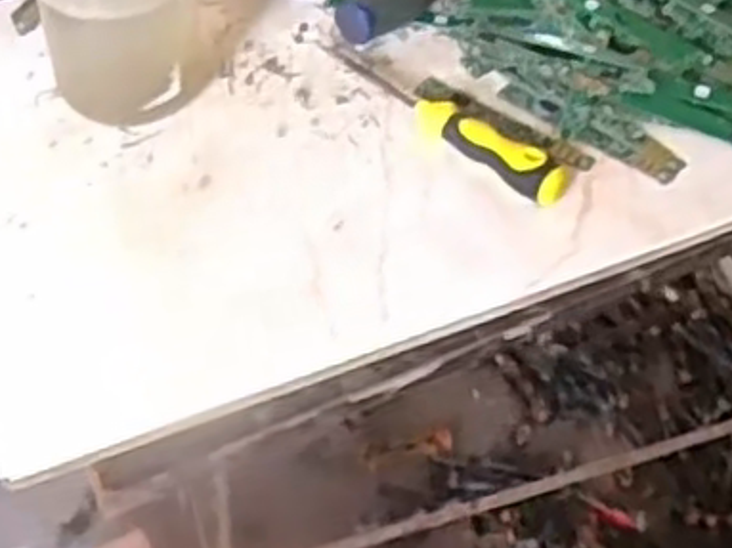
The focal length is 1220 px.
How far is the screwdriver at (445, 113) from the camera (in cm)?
61.6
